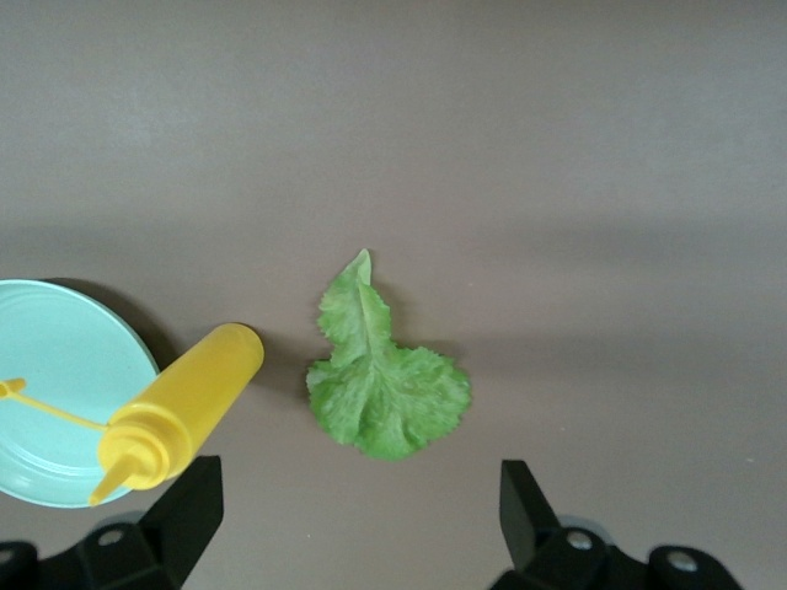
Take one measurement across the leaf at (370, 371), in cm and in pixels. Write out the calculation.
Actual size ≈ 14.3 cm
Edges: (320, 308), (428, 443)
Apparent size = √((428 - 320)² + (443 - 308)²) = 173 px
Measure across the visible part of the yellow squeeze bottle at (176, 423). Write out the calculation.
Actual size ≈ 4.4 cm
Edges: (146, 388), (199, 449)
Apparent size = √((199 - 146)² + (449 - 388)²) = 81 px
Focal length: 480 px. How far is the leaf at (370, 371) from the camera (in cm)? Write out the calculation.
Depth = focal length · actual size / apparent size = 480 · 14.3 / 173 = 39.7 cm
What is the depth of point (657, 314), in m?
0.360
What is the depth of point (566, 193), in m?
0.340
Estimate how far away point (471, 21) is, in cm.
31.4
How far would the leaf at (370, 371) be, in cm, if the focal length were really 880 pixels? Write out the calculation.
Depth = focal length · actual size / apparent size = 880 · 14.3 / 173 = 72.7 cm
